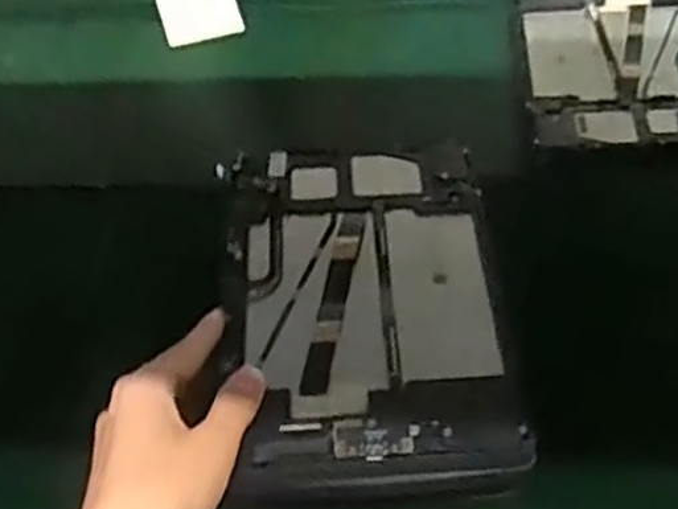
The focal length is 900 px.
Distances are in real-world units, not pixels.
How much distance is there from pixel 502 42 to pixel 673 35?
0.153 metres

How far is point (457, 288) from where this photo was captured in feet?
1.616

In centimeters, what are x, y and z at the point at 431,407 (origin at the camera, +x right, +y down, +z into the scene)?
(4.5, 7.5, 43.0)

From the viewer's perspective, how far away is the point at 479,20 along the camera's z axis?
848mm

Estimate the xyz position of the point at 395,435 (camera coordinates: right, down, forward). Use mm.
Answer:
(27, 87, 419)

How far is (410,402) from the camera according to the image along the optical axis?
0.433 metres

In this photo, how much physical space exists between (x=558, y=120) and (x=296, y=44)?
0.289 m

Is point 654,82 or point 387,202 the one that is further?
point 654,82

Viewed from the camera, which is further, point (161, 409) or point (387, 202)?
point (387, 202)

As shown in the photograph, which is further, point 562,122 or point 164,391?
point 562,122

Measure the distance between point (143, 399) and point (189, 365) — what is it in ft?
0.131

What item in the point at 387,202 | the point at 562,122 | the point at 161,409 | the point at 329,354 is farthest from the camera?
the point at 562,122

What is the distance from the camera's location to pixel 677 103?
67.2cm

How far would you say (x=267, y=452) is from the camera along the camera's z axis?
0.417 metres

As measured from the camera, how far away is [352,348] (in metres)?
0.463

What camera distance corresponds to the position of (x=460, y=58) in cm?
83.5

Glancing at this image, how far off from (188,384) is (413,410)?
0.110m

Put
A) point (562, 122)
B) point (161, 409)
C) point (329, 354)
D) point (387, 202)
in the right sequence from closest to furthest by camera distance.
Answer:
point (161, 409) < point (329, 354) < point (387, 202) < point (562, 122)

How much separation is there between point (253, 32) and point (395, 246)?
419 millimetres

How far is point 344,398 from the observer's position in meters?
0.438

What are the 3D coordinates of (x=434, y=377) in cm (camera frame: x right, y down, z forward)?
(4.8, 6.2, 44.4)

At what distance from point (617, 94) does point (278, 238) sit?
30.8 cm

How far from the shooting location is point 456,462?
1.354 ft
